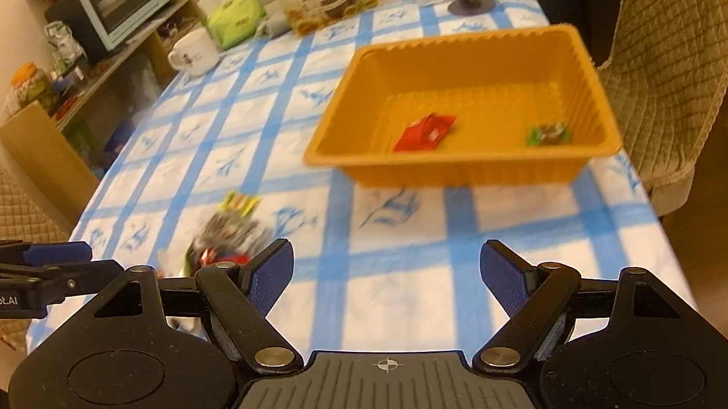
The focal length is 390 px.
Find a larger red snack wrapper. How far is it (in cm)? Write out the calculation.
Location: (423, 135)
Edges: (412, 124), (438, 143)
Span in pixels = √((438 − 412)² + (143 − 124)²) = 32 px
True span ≈ 3.4 cm
Distance from the camera = focal length × true span ÷ span in pixels = 390 × 3.4 ÷ 32 = 41.4 cm
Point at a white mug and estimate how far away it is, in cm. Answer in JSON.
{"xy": [195, 54], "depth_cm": 72.6}
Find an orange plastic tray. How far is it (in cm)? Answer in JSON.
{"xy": [503, 82], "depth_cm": 45.2}
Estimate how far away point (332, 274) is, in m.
0.328
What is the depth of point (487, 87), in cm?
45.8
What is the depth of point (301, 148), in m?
0.472
